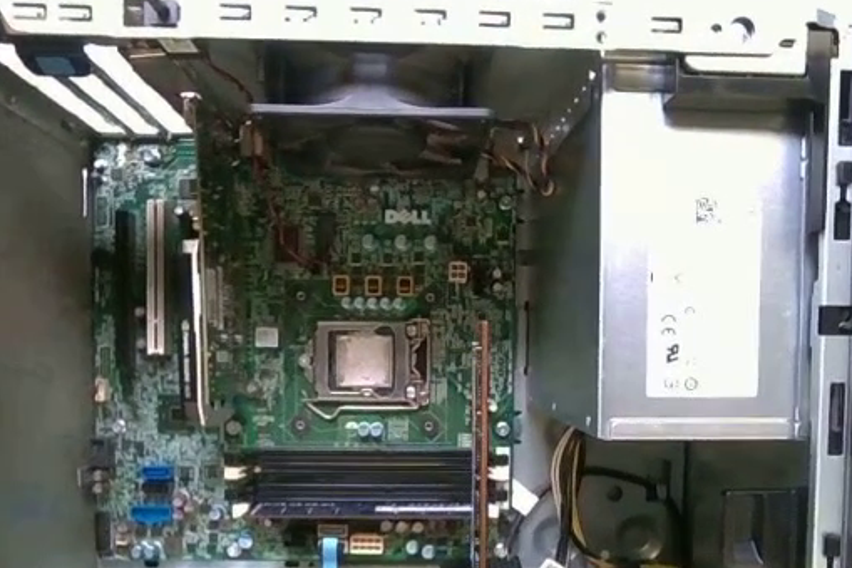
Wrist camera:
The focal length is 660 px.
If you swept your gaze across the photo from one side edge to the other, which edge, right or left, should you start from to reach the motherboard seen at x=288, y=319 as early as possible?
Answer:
left
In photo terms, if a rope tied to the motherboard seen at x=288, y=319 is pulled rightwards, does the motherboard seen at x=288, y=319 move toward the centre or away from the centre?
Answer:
toward the centre
